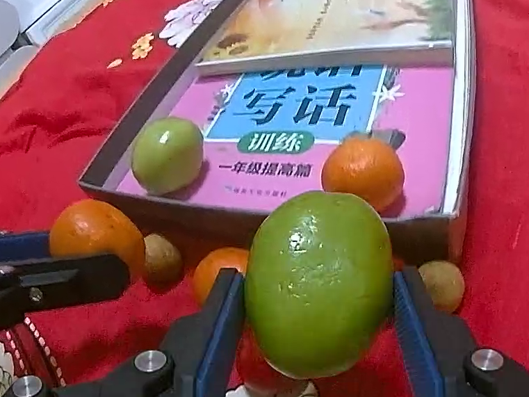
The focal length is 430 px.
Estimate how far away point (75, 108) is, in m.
0.38
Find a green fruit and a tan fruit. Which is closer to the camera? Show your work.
Green fruit: pixel (319, 295), depth ≈ 10.0 cm
Tan fruit: pixel (443, 279), depth ≈ 16.3 cm
Depths: 10.0 < 16.3
Closer to the camera: green fruit
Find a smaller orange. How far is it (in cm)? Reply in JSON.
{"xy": [204, 270], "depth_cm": 18.3}
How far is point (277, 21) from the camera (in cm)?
36.2
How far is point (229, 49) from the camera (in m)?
0.34
